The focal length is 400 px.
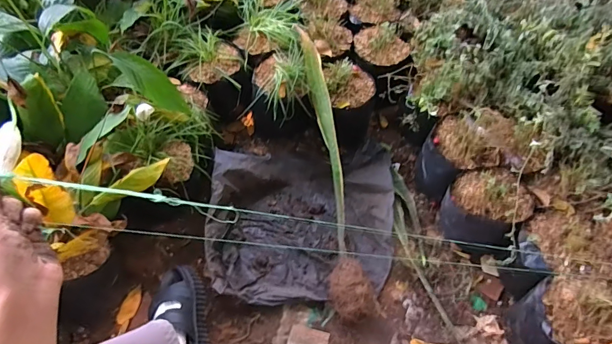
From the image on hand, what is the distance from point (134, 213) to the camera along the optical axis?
2.882 feet

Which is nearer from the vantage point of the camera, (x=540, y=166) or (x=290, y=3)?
(x=540, y=166)

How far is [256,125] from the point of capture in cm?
105.4

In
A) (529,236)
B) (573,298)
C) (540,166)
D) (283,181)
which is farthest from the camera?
(283,181)

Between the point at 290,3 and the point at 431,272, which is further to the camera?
the point at 290,3

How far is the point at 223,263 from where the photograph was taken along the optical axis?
2.745 ft

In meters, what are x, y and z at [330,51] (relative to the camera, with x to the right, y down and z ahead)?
(0.060, -0.301, 0.984)

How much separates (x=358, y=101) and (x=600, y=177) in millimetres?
511

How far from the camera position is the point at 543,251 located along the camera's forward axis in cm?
73.8

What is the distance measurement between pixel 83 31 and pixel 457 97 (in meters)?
0.82

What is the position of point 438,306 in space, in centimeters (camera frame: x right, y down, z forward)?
(27.7, 28.2, 83.3)

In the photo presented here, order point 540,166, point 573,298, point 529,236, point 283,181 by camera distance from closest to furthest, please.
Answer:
point 573,298, point 529,236, point 540,166, point 283,181

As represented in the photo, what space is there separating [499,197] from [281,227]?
470 mm

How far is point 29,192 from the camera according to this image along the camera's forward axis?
1.844 ft

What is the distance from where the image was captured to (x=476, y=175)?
2.775ft

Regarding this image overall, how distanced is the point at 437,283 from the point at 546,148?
1.167 ft

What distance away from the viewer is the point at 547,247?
0.74 meters

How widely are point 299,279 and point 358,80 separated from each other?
0.48 metres

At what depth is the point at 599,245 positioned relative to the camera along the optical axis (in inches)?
29.13

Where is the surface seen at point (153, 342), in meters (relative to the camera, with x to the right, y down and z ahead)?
(-0.201, 0.225, 0.523)

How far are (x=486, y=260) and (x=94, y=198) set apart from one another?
811 millimetres

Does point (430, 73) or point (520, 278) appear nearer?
point (520, 278)

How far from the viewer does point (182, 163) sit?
2.728 ft
